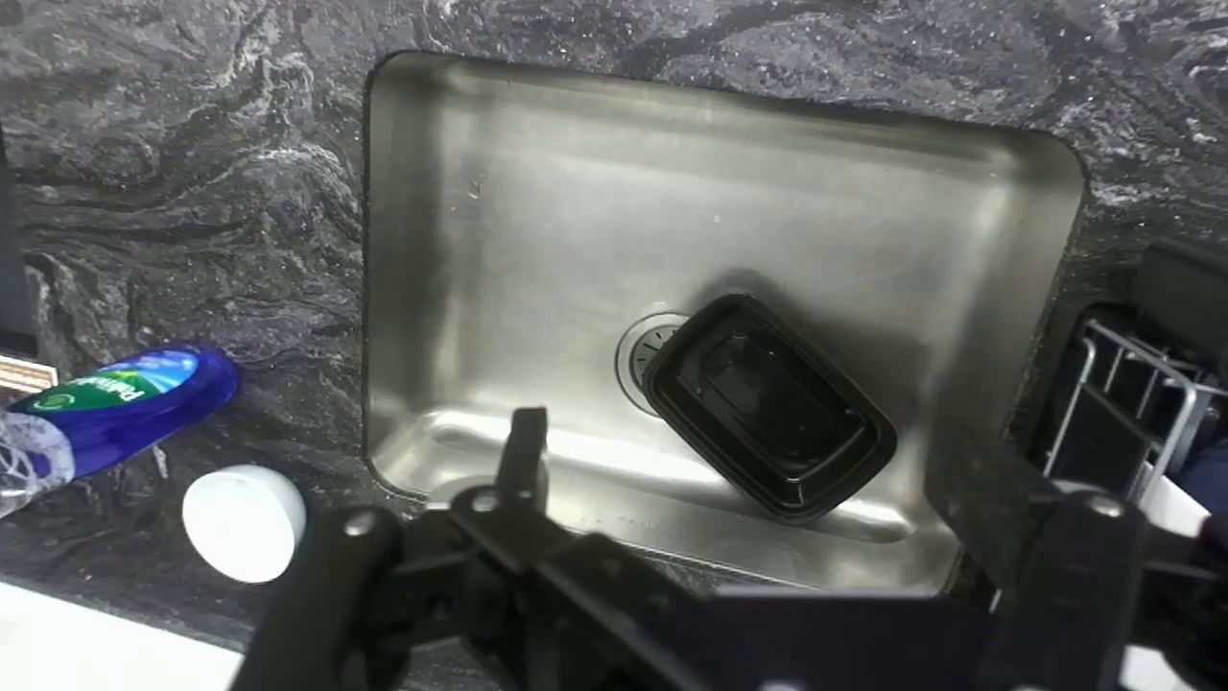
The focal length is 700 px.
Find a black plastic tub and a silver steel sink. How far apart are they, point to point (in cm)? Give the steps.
Black plastic tub: at (771, 409), depth ≈ 70.3 cm
Silver steel sink: at (577, 241), depth ≈ 69.7 cm
Gap across the image ≈ 25.6 cm
Depth gap = 70.3 - 69.7 = 0.6 cm
Total distance = √(gap across the image² + depth gap²) = √(25.6² + 0.6²) = 25.6 cm
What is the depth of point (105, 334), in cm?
68.2
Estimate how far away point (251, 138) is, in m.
0.582
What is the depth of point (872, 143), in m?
0.605
